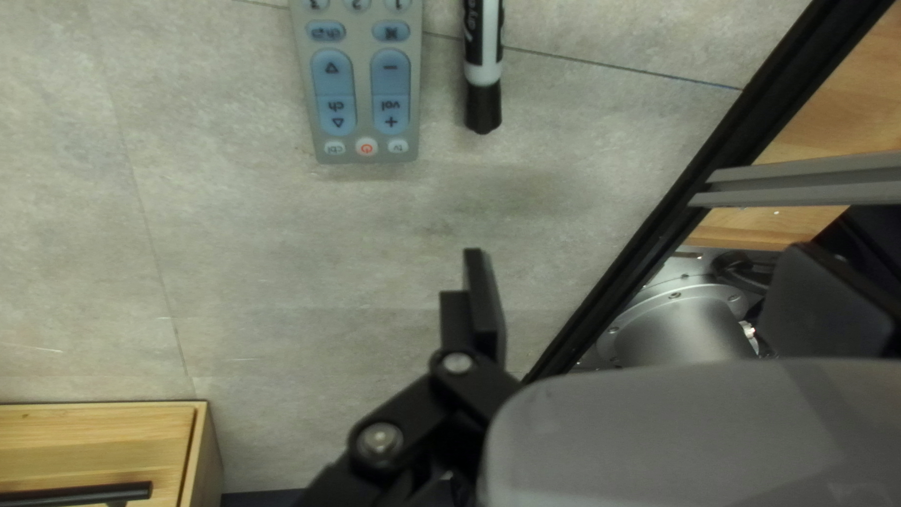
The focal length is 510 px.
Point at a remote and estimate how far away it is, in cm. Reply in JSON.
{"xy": [358, 35], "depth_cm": 18.6}
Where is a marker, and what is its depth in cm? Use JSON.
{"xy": [477, 35], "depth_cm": 19.9}
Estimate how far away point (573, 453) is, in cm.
7.0
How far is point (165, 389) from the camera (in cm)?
41.5
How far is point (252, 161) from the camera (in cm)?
25.1
